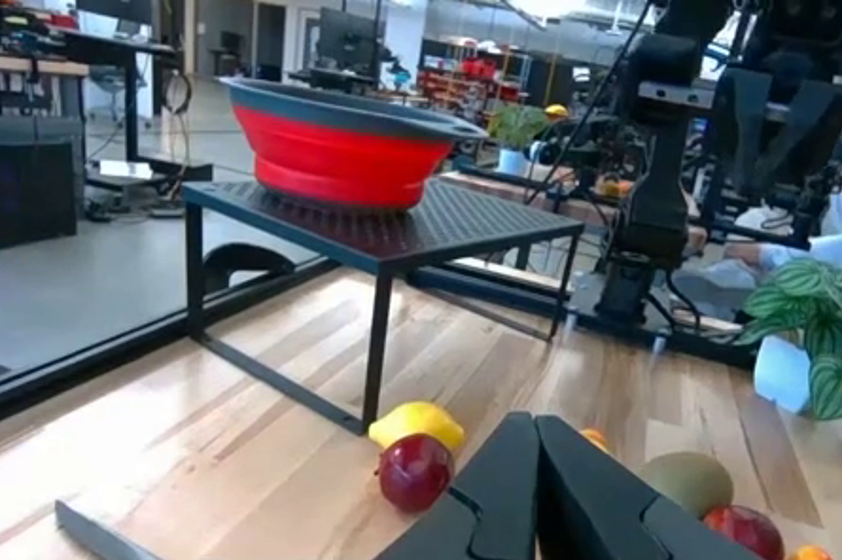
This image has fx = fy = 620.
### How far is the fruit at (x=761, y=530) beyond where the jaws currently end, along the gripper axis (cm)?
20.6

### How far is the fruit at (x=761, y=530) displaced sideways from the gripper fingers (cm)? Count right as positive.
+16.0

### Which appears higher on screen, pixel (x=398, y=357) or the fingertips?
pixel (x=398, y=357)

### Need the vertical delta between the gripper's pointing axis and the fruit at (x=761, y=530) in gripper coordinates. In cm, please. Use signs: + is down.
+17.1

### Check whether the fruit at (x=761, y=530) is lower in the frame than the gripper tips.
yes

